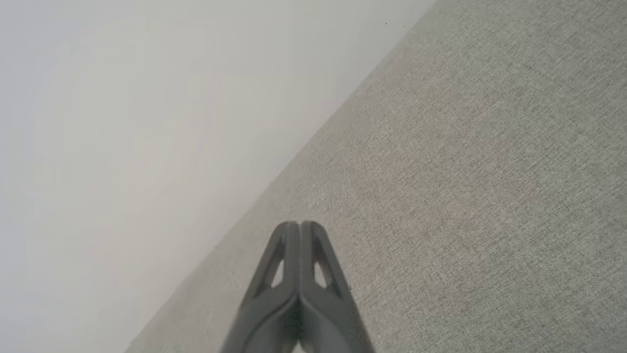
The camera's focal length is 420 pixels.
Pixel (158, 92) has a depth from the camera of 52.8 centimeters.
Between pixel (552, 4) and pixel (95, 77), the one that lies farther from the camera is pixel (95, 77).
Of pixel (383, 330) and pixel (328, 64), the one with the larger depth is pixel (328, 64).
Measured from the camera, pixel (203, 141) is 57.1 centimeters away.
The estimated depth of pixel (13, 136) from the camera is 51.4 centimeters.
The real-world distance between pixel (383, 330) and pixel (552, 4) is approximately 20.8 centimeters.
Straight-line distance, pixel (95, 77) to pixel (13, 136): 13.7 centimeters.
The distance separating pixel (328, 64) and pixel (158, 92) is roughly 22.7 centimeters.
